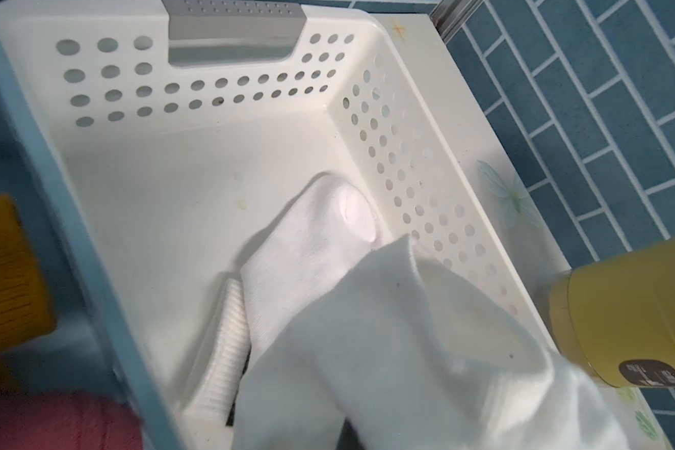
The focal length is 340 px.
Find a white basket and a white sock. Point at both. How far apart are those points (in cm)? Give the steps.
White basket: at (183, 180), depth ≈ 21.6 cm
White sock: at (326, 233), depth ≈ 25.6 cm
Offset in the image plane ≈ 9.1 cm
Depth offset = 25.6 - 21.6 = 4.0 cm
Total distance = sqrt(offset in the image plane^2 + depth offset^2) = sqrt(9.1^2 + 4.0^2) = 9.9 cm
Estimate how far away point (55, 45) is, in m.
0.139
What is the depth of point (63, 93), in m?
0.158
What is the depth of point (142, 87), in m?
0.182
